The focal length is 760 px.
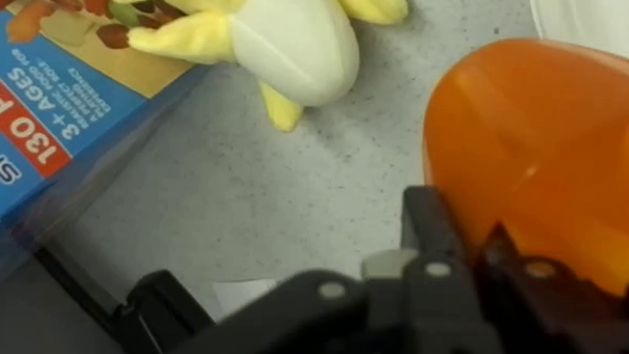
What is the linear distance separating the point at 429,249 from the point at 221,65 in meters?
0.277

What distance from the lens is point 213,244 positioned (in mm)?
481

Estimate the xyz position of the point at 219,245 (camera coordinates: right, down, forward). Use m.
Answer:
(-0.060, 0.043, 0.478)

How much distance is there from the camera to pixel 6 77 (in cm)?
28.5

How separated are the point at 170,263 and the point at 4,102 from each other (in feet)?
0.815

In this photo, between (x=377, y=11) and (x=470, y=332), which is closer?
(x=470, y=332)

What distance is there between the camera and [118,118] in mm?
309

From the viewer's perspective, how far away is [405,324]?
0.111 m

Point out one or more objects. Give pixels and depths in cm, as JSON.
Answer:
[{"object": "yellow-and-white plush peeled banana", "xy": [279, 12], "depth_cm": 30.0}]

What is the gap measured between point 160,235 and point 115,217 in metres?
0.038

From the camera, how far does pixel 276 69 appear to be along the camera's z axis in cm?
31.0

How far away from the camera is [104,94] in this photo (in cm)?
31.1

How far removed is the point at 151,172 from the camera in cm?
47.3

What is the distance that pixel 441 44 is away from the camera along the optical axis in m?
0.331

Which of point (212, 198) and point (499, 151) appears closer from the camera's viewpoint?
point (499, 151)

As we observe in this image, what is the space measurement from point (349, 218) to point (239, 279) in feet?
0.358

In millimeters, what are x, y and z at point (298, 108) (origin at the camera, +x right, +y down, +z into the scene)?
(-8, -32, 351)

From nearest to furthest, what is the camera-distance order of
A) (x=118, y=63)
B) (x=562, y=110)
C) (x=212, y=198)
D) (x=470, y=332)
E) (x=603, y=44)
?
(x=470, y=332), (x=562, y=110), (x=603, y=44), (x=118, y=63), (x=212, y=198)
